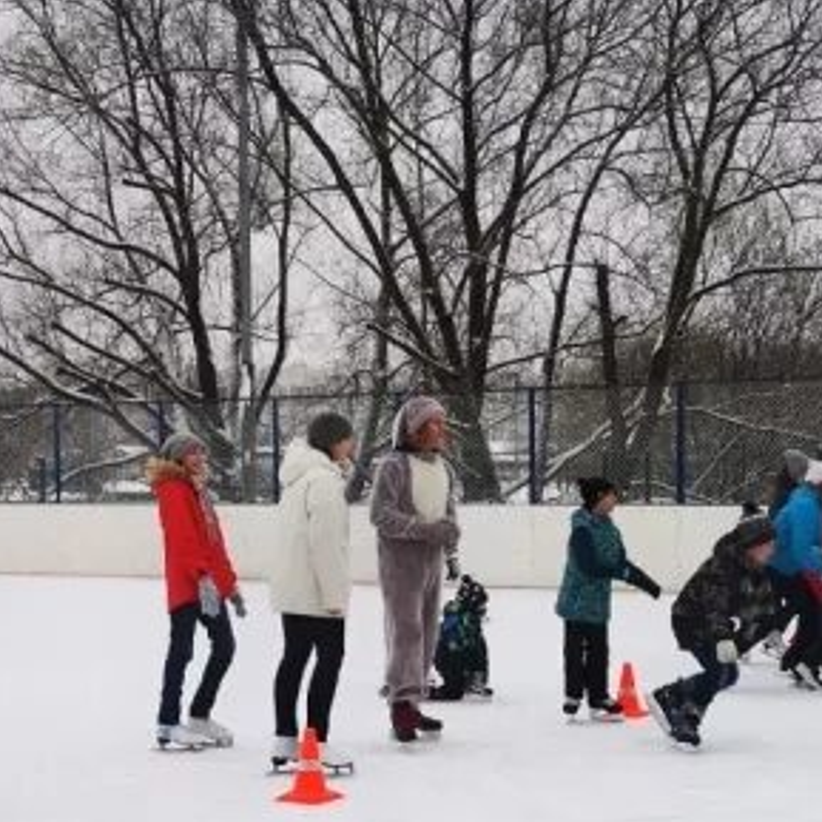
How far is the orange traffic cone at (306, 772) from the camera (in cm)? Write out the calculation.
Opposite edges: (310, 727), (310, 807)
Real span ~ 31.8 cm
Span in pixels = 807 - 727 = 80 px
Focal length ~ 1760 px
Depth = focal length * real span / span in pixels = 1760 * 31.8 / 80 = 699.6 cm
